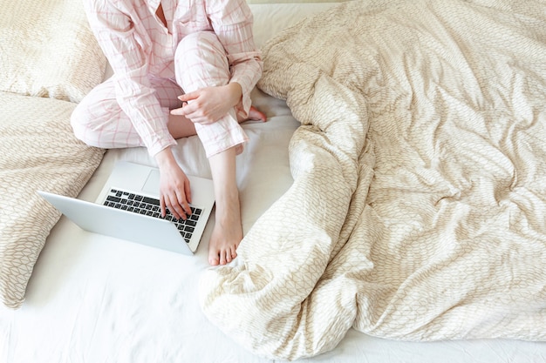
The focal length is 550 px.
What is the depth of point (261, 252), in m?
1.27
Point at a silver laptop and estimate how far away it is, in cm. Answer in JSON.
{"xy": [140, 210], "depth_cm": 139.8}
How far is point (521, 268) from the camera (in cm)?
122.4
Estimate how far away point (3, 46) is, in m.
1.70
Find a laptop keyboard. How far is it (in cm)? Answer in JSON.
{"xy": [152, 210], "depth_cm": 139.8}
